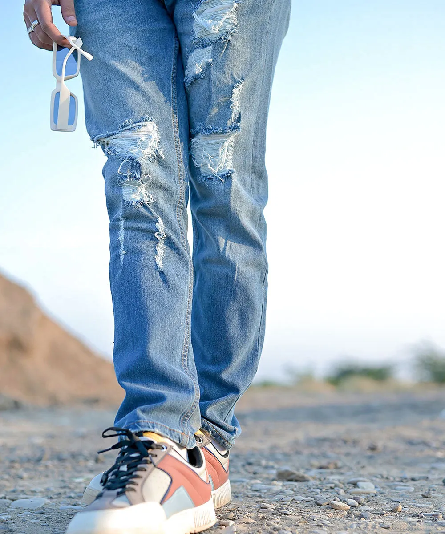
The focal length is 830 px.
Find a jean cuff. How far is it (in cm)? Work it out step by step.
Pixel: (160, 430)
Edges: (120, 420), (195, 441)
Size in pixels = sqrt((195 - 120)^2 + (441 - 420)^2) = 78 px
Physical size: about 10.6 cm
Distance = focal length * physical size / size in pixels = 830 * 10.6 / 78 = 112.8 cm
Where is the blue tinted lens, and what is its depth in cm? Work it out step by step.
Pixel: (69, 113)
Edges: (56, 92), (72, 125)
Size in pixels = sqrt((72 - 56)^2 + (125 - 92)^2) = 37 px
Physical size: about 5.5 cm
Distance = focal length * physical size / size in pixels = 830 * 5.5 / 37 = 123.4 cm
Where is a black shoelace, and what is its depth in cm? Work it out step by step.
Pixel: (127, 459)
Edges: (117, 494), (137, 436)
Size in pixels = sqrt((137 - 117)^2 + (494 - 436)^2) = 61 px
Physical size: about 8.2 cm
Distance = focal length * physical size / size in pixels = 830 * 8.2 / 61 = 111.6 cm
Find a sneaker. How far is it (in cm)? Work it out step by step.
Pixel: (212, 467)
Edges: (85, 489), (228, 467)
Size in pixels = sqrt((228 - 85)^2 + (489 - 467)^2) = 145 px
Physical size: about 22.4 cm
Distance = focal length * physical size / size in pixels = 830 * 22.4 / 145 = 128.2 cm
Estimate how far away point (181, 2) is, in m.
1.27
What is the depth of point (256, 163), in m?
1.33
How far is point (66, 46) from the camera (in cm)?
127.2
